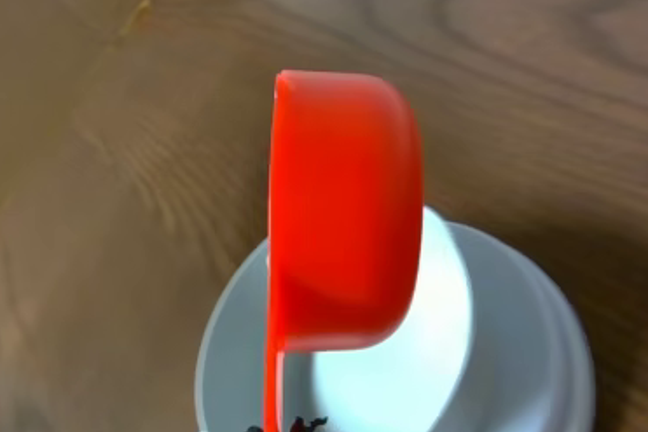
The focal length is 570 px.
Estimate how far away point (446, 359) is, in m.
0.21
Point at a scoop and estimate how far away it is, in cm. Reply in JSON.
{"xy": [346, 149], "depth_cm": 10.5}
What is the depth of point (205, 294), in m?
0.41
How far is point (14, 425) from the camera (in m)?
0.52
